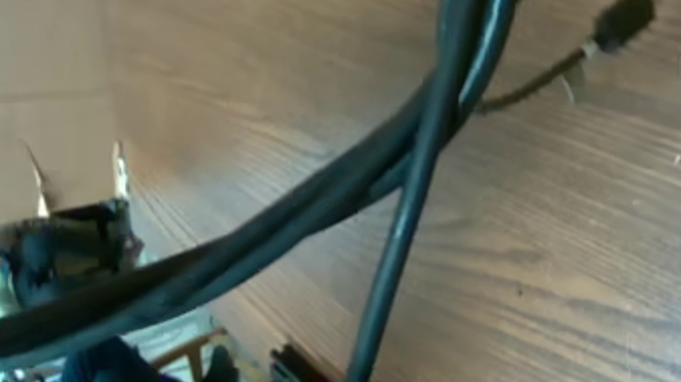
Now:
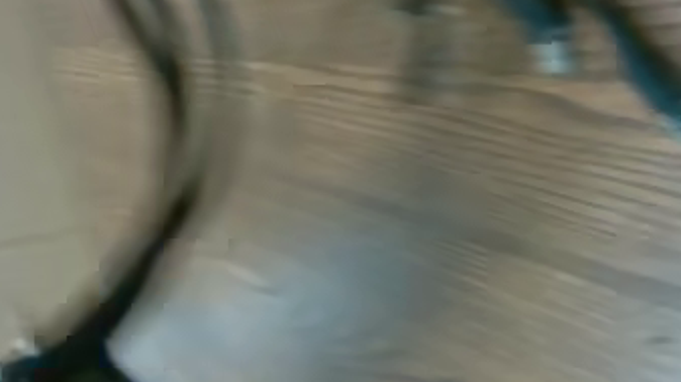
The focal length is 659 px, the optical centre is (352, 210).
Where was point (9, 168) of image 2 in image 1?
[38, 16]
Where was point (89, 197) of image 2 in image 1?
[121, 56]
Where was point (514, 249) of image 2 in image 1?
[634, 107]
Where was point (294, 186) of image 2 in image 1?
[369, 40]
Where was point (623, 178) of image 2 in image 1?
out of view
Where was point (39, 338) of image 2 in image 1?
[58, 199]
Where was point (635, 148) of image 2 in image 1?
out of view
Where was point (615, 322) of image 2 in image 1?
out of view
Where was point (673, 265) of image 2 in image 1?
out of view
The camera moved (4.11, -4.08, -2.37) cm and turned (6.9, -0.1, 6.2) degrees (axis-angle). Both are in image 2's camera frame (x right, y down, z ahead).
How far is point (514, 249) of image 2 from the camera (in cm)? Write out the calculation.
In image 1: (634, 107)
Lens distortion: small
With the camera's turn undone = (634, 107) rotated by (-6.9, 0.1, -6.2) degrees = (623, 158)
Shift in x = 623 - 514 = 109 px
Pixels from centre = 623 - 352 = 271 px
Depth = (focal length * move right - pixels from centre * move ahead) / shift = (659 * 4.11 - 271 * (-2.37)) / 109 = (2708.49 - (-642.27)) / 109 = 3350.76 / 109 = 30.7 cm
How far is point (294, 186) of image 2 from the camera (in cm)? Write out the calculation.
In image 1: (369, 40)
Lens distortion: small
With the camera's turn undone = (369, 40) rotated by (-6.9, 0.1, -6.2) degrees = (356, 121)
Shift in y = 121 - 186 = -65 px
Pixels from centre = 121 - 210 = -89 px
Depth = (focal length * move down - pixels from centre * move ahead) / shift = (659 * (-4.08) - (-89) * (-2.37)) / (-65) = (-2688.72 - 210.93) / (-65) = -2899.65 / (-65) = 44.6 cm
